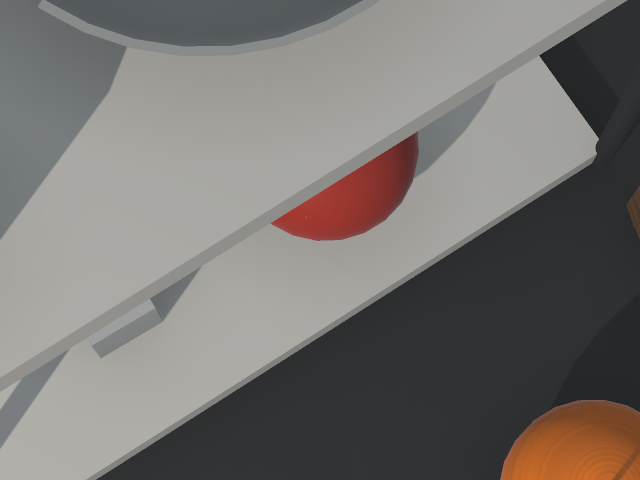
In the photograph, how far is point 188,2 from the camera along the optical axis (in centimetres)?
50.3

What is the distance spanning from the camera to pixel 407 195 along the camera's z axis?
29.90 inches

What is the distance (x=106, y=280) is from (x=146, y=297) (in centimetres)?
1.7

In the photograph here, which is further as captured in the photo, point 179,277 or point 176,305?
point 176,305

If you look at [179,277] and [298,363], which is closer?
[179,277]

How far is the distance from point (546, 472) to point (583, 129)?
177 millimetres

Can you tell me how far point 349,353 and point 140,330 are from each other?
98mm

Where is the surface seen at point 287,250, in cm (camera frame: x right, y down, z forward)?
(-1.5, 0.5, 75.3)

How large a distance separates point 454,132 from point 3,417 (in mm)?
247

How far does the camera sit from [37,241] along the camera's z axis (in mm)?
496

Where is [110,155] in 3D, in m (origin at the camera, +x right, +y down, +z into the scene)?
(-0.065, -0.026, 0.502)

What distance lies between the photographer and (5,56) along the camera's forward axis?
510mm

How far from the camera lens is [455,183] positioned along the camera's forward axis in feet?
2.496

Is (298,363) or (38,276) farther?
(298,363)

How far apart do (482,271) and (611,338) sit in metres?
0.068

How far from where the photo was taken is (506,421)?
2.461ft

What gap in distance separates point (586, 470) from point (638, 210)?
144mm

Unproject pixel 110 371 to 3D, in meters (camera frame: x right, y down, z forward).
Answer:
(-0.095, 0.060, 0.740)

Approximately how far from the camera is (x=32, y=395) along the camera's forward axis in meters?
0.738

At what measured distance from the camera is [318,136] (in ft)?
1.651

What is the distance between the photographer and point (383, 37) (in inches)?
20.12
